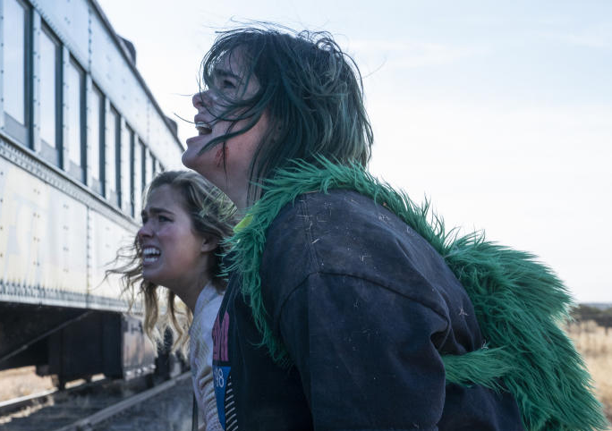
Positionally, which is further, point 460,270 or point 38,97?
point 38,97

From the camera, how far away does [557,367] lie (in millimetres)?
1420

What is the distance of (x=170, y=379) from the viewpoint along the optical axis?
537 inches

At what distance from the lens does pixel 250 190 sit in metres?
1.54

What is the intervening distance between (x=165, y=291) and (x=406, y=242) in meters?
2.79

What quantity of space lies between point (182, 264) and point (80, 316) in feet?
20.2

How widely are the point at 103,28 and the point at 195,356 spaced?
21.3 feet

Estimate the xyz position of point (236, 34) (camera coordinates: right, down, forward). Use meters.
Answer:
(-0.13, -0.35, 1.60)

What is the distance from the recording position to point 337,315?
3.61 ft

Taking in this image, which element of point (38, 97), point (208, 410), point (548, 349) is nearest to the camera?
point (548, 349)

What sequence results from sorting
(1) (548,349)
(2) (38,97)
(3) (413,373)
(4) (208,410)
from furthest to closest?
(2) (38,97)
(4) (208,410)
(1) (548,349)
(3) (413,373)

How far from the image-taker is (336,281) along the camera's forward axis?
112 centimetres

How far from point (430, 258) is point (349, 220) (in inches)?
7.2

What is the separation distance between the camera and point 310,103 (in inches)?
59.5

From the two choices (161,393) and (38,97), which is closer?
(38,97)

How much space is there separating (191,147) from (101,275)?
616 centimetres

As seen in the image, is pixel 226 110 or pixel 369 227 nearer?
pixel 369 227

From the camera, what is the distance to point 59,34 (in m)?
6.47

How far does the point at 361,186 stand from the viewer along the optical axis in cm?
135

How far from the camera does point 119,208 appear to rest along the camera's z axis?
28.7ft

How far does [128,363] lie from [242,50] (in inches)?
343

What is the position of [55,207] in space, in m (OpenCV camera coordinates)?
(-1.85, -0.06, 6.10)

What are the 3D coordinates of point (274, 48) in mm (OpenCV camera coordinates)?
(-59, -306, 1537)
